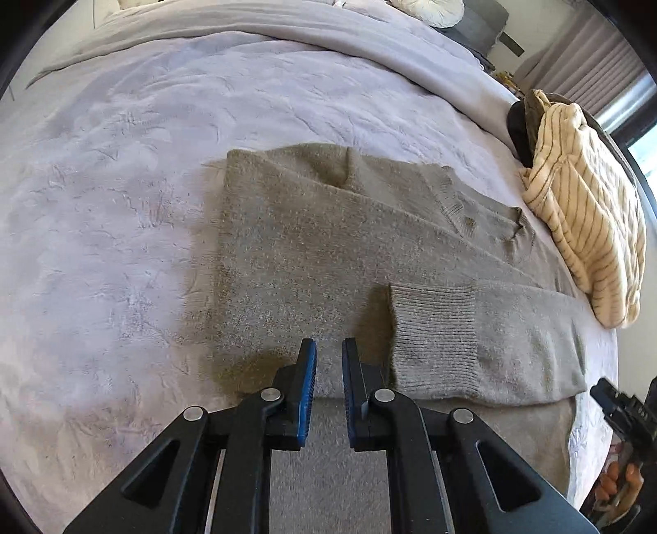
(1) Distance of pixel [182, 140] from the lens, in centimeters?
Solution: About 15.9 centimeters.
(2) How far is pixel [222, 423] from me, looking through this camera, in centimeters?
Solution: About 6.6 centimeters.
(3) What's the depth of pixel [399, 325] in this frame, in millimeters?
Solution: About 153 millimeters.
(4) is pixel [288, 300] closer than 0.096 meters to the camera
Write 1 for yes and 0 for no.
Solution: 0
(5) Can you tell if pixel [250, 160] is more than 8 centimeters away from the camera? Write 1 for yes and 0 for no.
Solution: 1
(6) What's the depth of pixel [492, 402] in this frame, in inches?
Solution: About 6.1 inches.
